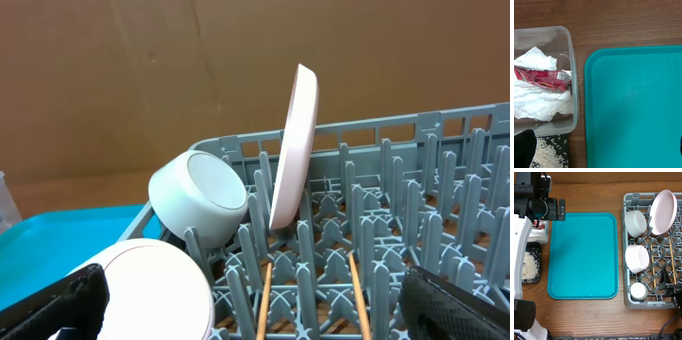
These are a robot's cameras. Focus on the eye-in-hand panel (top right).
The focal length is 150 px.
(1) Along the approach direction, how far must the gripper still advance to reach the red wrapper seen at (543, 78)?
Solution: That'd be 0.224 metres.
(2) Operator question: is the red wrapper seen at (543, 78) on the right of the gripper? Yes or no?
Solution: no
